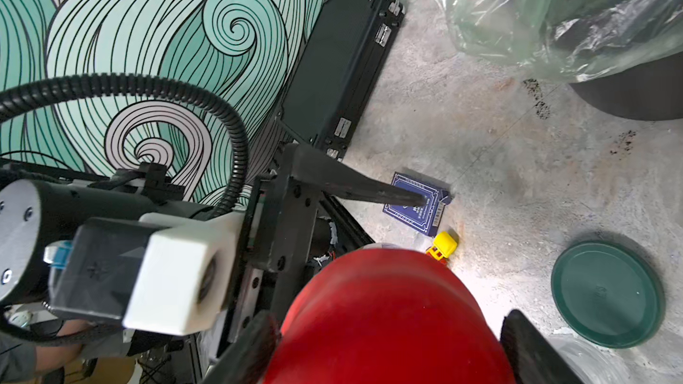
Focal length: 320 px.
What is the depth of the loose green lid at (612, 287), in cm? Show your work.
Physical size ≈ 8.2 cm
Opposite edges: (577, 333), (638, 254)
Size in the image = sqrt((638 - 577)^2 + (333 - 254)^2) = 100 px
Distance = focal length * physical size / size in the image = 320 * 8.2 / 100 = 26.2 cm
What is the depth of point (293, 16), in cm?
68.8
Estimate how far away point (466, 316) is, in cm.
8.0
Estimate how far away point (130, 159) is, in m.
0.635
